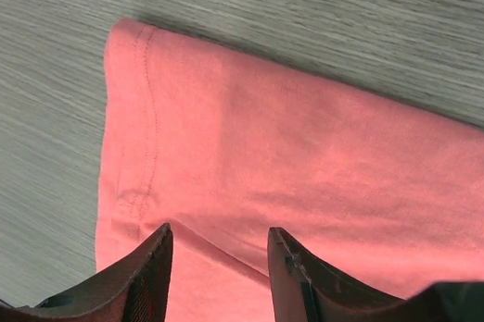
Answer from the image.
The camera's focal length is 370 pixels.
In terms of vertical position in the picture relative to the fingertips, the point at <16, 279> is further down.
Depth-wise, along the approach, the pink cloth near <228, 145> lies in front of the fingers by 0.070 m.
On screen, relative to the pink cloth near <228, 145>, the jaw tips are lower.
